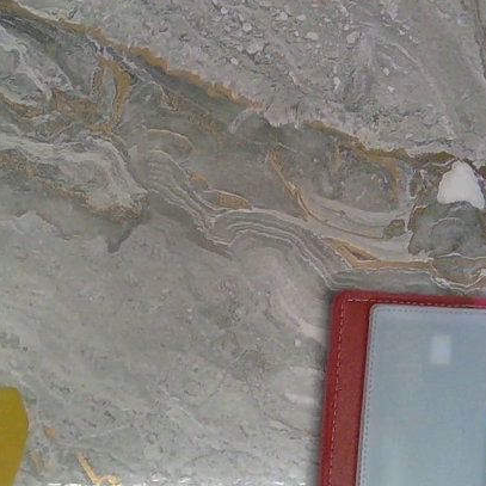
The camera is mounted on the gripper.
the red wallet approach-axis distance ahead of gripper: 7.1cm
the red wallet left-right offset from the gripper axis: right 3.3cm
